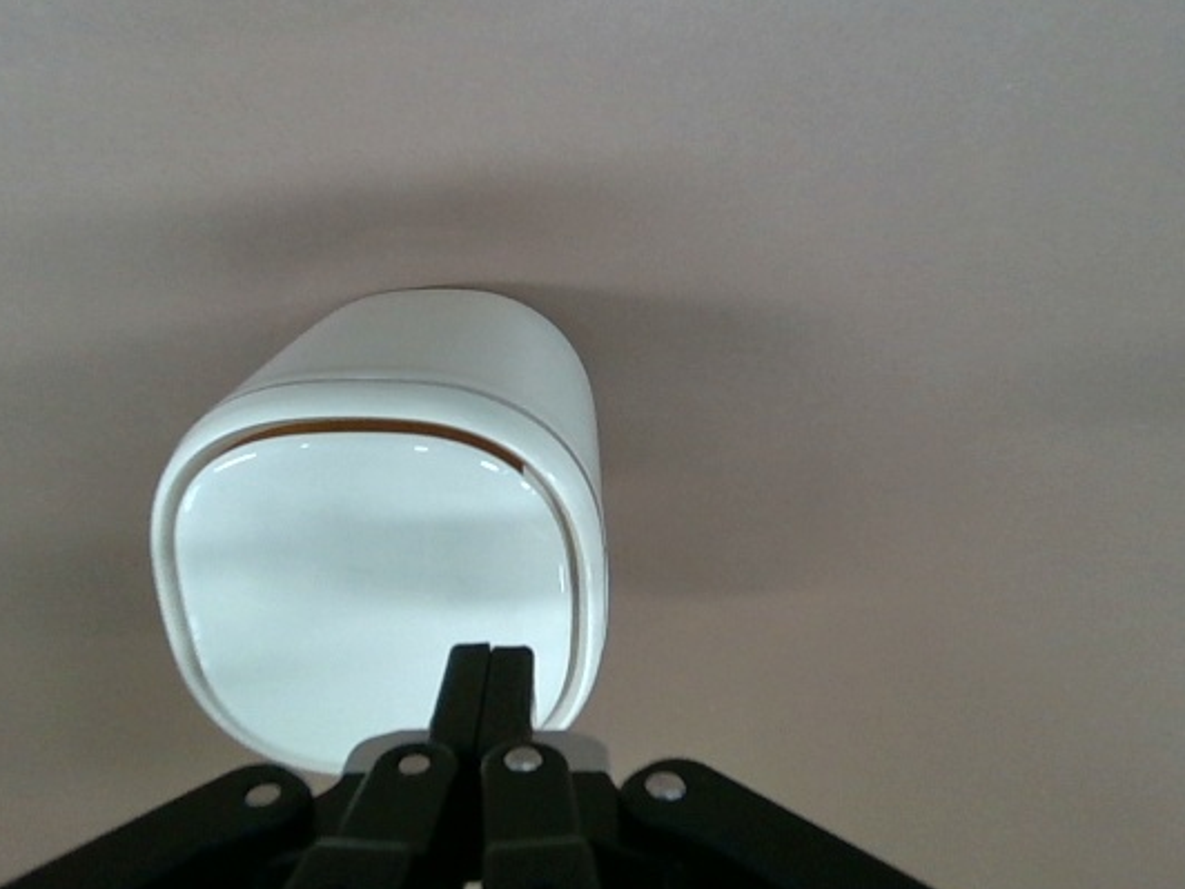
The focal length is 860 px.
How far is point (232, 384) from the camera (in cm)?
37.2
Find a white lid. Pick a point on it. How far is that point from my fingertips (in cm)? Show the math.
Where the fingertips would meet: at (499, 675), depth ~ 15.5 cm
White lid: at (368, 569), depth ~ 24.1 cm
Forward = object depth - fingertip depth = 24.1 - 15.5 = 8.6 cm
Right of the fingertips ~ -4.2 cm
Down from the fingertips ~ 0.0 cm
Total distance = sqrt(forward**2 + right**2 + down**2) = sqrt(8.6**2 + (-4.2)**2 + 0.0**2) = 9.6 cm
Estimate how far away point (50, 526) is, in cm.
40.2
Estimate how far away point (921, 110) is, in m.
0.318
